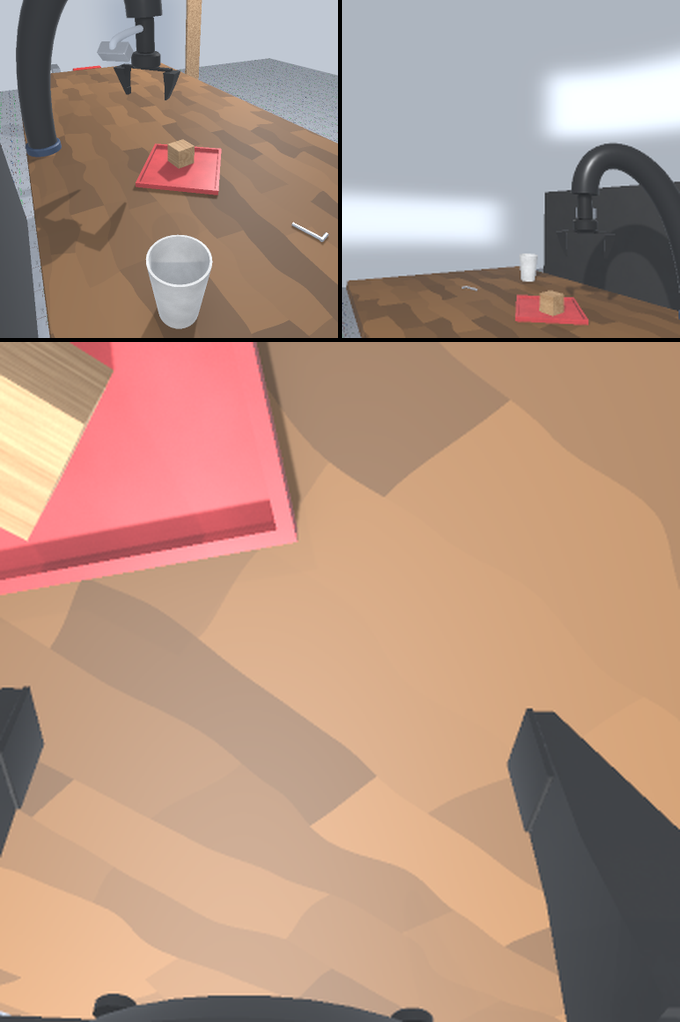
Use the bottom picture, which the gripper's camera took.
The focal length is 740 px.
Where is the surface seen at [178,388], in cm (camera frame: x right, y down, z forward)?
(-5.6, -10.2, 25.3)

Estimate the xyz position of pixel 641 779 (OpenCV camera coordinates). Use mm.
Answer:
(155, 51, 401)

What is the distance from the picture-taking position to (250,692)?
350 millimetres

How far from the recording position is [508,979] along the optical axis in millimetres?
538

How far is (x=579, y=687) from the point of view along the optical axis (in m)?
0.357

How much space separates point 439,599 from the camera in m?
0.321

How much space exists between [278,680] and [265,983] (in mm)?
289

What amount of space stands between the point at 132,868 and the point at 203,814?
69 millimetres

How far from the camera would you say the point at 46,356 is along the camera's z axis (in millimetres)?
225

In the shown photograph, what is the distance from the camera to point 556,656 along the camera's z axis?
0.344 m

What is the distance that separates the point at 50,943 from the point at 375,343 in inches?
17.09

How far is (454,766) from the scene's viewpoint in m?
0.389

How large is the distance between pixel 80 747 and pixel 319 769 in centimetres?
12.4

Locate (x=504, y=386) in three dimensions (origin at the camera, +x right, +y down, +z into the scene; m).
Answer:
(0.056, -0.102, 0.263)

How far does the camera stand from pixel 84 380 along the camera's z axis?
0.753ft

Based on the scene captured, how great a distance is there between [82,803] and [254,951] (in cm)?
17.9

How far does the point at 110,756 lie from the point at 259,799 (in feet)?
0.274

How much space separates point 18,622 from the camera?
317 millimetres
